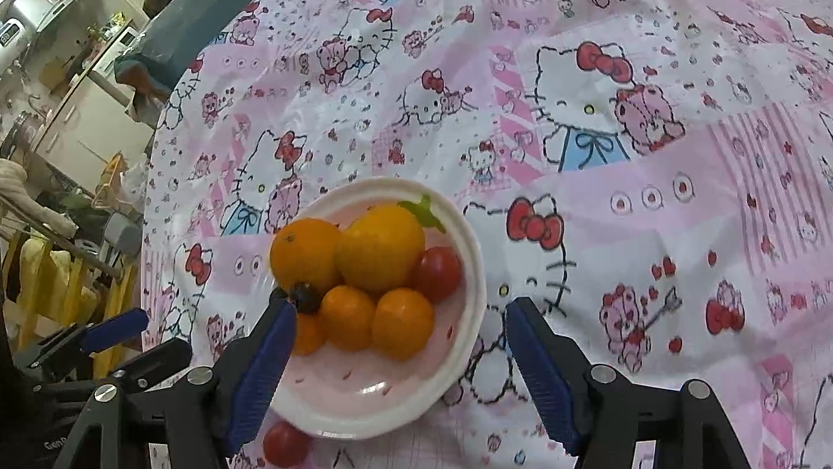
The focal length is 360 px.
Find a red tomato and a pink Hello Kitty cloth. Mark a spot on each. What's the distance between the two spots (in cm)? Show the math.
Red tomato: pixel (436, 277), depth ≈ 21.5 cm
Pink Hello Kitty cloth: pixel (636, 88), depth ≈ 21.5 cm
Difference in the image plane ≈ 20.4 cm
Depth difference = 21.5 − 21.5 = 0.0 cm
Distance = √(difference in the image plane² + depth difference²) = √(20.4² + 0.0²) = 20.4 cm
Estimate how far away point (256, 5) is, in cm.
48.9
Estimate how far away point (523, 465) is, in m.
0.150
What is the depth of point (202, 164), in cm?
40.7
